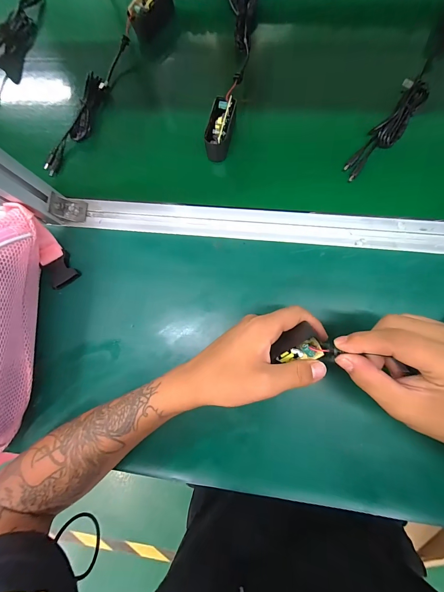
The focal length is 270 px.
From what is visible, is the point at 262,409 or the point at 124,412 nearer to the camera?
the point at 124,412

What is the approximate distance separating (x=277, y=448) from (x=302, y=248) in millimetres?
244

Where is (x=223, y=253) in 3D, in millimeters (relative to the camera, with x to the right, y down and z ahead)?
(2, -54, 342)

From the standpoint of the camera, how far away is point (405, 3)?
45.9 cm

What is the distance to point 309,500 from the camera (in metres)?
0.310

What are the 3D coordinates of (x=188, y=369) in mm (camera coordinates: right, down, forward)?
(-33, 72, 266)

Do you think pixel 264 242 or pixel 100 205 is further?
pixel 100 205

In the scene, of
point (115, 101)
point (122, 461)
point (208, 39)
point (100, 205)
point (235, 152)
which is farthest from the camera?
point (235, 152)

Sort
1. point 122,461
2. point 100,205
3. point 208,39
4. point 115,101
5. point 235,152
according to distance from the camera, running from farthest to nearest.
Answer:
point 235,152 > point 208,39 > point 115,101 > point 100,205 > point 122,461

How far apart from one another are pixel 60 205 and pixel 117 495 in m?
1.137

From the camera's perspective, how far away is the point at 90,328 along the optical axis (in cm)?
36.0

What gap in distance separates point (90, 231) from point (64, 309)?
112mm

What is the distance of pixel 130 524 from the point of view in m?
1.058

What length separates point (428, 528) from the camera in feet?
2.414

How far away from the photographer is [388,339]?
0.685ft

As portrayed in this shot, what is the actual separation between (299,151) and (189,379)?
0.633 metres

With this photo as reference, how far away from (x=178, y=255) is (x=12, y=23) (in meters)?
0.467

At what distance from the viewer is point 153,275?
1.157ft

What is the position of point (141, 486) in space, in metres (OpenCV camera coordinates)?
(-0.331, 0.780, 1.103)

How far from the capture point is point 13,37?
1.410 ft

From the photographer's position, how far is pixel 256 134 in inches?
25.24

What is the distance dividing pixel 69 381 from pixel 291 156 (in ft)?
2.202
